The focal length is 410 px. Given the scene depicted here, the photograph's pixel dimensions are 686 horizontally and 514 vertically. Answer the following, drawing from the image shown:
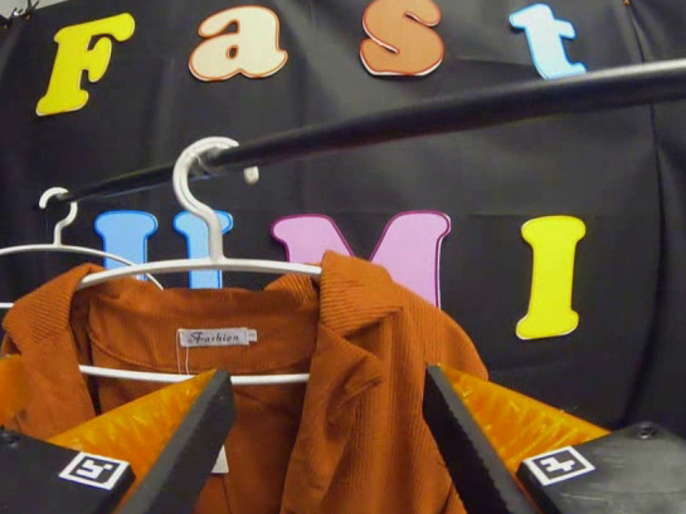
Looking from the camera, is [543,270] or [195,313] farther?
[543,270]

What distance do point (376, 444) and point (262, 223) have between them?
23.12 inches

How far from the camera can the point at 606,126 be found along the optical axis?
0.768 meters

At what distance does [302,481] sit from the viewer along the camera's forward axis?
253 mm

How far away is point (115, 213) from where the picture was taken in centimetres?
77.0

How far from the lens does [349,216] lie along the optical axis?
0.774 metres

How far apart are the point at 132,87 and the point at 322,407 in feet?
2.893

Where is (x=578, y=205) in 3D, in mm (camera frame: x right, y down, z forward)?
(515, -105, 767)

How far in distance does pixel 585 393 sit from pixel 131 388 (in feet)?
3.059

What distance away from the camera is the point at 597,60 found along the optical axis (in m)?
0.767

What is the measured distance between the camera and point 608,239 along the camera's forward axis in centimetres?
76.8

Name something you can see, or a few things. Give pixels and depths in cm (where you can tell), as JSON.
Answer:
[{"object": "empty white hanger", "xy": [19, 268]}, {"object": "rust-orange corduroy jacket", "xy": [332, 469], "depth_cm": 25.5}, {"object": "black rail", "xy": [522, 98], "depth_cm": 14.2}]

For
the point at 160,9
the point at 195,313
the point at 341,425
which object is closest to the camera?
the point at 341,425

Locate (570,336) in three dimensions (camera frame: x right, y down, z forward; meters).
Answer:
(0.496, 0.219, 0.774)

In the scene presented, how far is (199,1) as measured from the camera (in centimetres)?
76.9

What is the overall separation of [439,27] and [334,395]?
896 millimetres

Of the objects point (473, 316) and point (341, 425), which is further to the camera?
point (473, 316)

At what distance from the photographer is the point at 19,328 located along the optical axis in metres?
0.219
